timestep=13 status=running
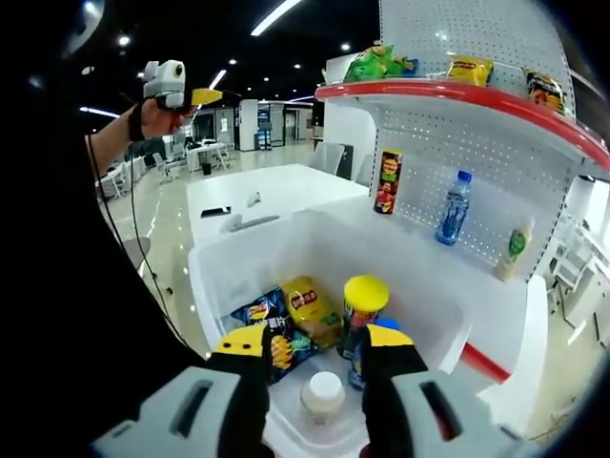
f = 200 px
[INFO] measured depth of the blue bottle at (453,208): 435 millimeters
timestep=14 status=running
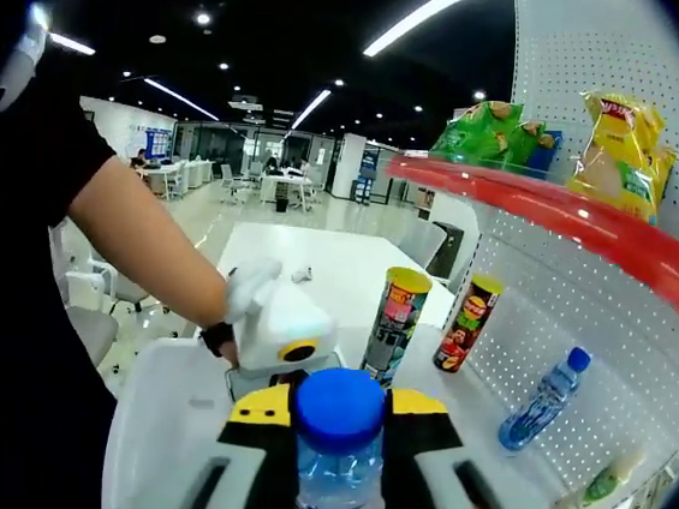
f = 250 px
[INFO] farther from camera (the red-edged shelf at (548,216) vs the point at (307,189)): The point at (307,189)
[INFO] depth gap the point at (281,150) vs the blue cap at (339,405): 6854 millimeters
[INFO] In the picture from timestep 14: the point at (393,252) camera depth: 1753 millimeters
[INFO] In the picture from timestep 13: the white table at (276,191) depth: 1284 millimeters
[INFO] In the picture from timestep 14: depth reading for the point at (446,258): 2830 millimeters
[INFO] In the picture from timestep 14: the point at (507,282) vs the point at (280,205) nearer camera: The point at (507,282)
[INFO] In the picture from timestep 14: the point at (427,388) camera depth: 415 millimeters
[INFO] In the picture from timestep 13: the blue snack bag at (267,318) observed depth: 384 millimeters
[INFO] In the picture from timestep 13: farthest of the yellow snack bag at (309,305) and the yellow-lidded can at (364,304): The yellow snack bag
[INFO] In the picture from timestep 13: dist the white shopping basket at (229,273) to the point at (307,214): 224 millimeters
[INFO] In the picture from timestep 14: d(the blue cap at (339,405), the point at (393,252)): 1710 millimeters
